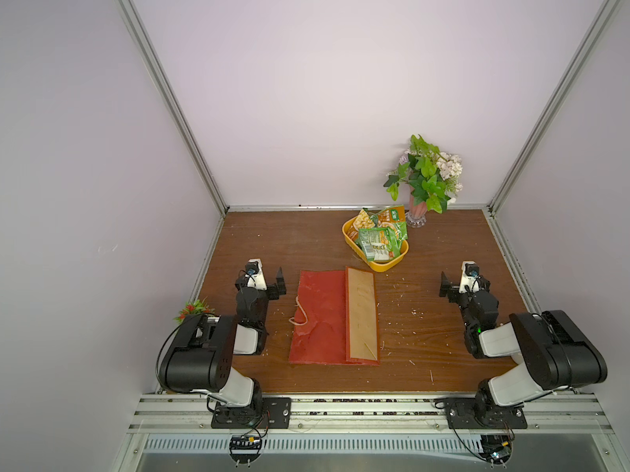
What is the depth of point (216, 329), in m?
0.504
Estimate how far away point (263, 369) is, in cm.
82.7
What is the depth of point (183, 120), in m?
0.946
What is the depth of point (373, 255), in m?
0.985
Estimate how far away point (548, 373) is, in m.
0.447
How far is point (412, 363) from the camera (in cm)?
83.1
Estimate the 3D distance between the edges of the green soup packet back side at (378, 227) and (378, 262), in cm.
13.1
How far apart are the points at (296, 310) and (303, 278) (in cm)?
11.8
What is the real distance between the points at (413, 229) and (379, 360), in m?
0.541
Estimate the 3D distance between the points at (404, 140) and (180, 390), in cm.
93.4
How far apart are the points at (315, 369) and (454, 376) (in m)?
0.397
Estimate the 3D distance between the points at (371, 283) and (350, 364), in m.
0.278
